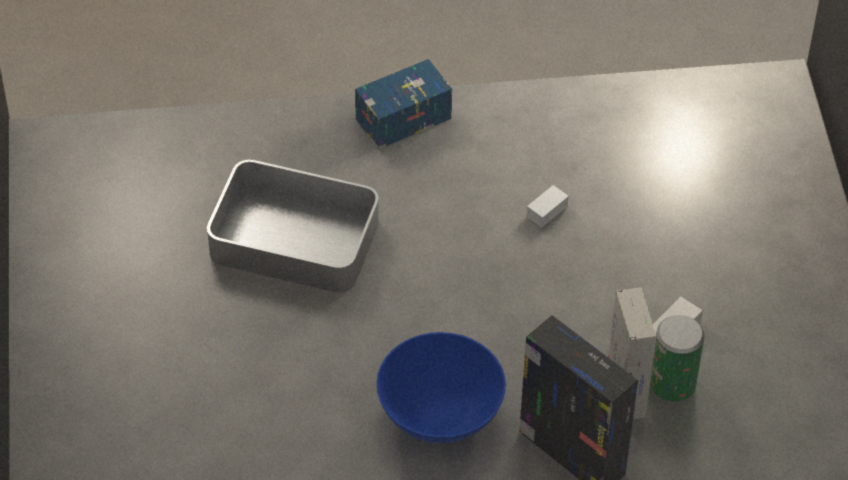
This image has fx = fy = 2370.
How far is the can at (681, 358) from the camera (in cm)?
319.4
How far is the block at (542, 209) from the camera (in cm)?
361.1
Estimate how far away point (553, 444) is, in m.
3.237
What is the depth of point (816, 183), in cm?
358.6
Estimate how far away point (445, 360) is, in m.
3.334
